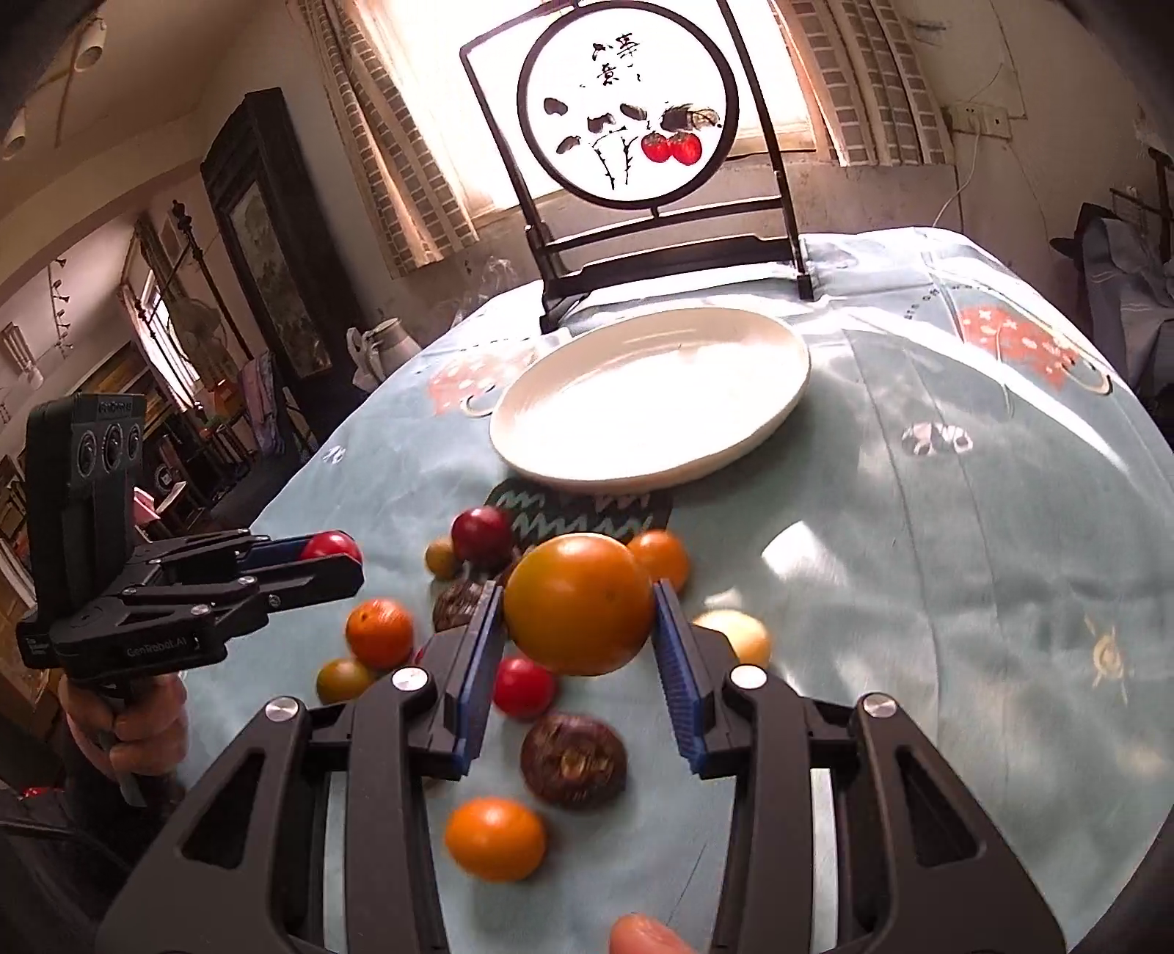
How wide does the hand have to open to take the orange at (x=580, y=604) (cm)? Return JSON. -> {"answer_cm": 4}
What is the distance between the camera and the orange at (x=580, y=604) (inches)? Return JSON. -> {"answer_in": 4}
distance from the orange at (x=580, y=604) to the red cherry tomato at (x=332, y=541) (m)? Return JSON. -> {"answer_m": 0.14}
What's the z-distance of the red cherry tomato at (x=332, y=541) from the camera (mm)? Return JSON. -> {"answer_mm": 180}
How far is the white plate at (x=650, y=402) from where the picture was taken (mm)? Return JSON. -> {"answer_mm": 357}
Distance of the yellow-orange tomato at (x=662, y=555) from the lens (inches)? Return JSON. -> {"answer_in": 8}
